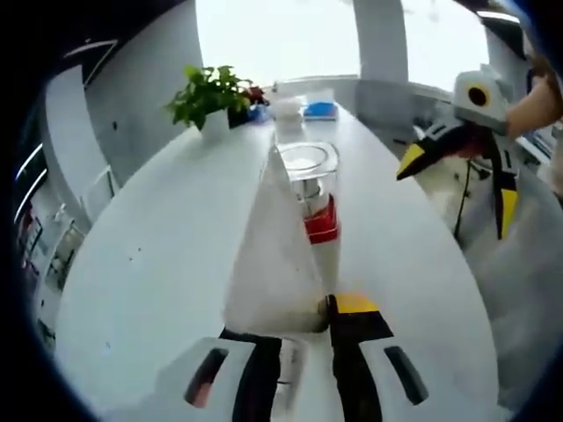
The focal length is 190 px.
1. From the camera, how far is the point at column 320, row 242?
11.3 centimeters
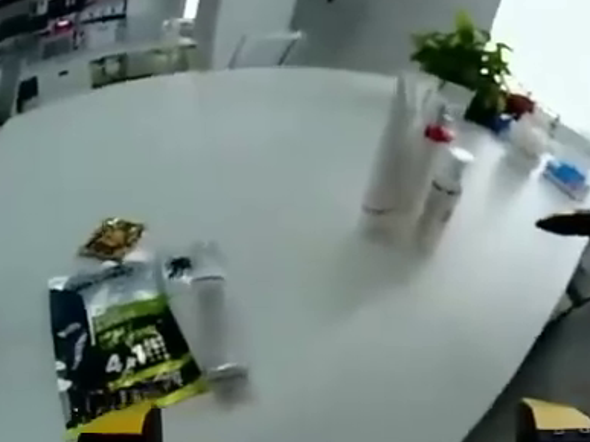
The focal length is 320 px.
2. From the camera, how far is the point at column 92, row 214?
34.1 centimeters
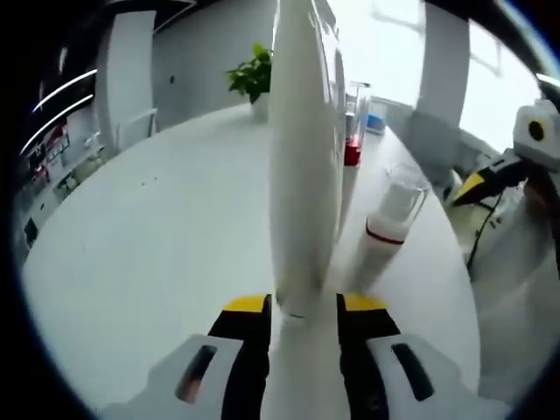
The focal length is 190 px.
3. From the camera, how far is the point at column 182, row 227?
21.8 centimeters
